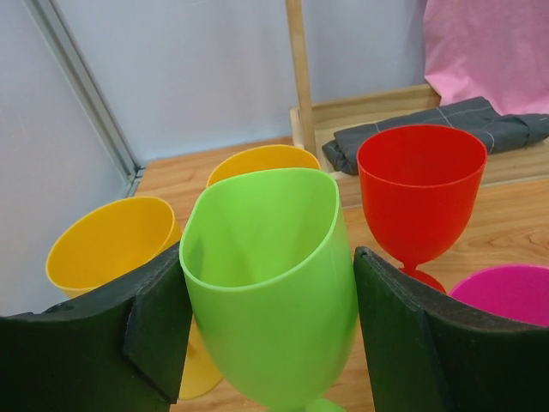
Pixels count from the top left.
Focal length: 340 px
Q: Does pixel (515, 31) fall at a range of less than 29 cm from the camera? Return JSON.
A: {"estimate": false}
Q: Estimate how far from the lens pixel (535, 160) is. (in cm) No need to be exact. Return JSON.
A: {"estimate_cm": 41}
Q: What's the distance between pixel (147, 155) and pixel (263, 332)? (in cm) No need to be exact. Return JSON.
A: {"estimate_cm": 65}
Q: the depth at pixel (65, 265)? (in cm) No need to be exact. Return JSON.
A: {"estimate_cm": 22}
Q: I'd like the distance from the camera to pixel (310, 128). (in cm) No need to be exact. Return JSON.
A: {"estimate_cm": 47}
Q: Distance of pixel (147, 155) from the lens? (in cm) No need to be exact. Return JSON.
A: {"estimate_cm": 68}
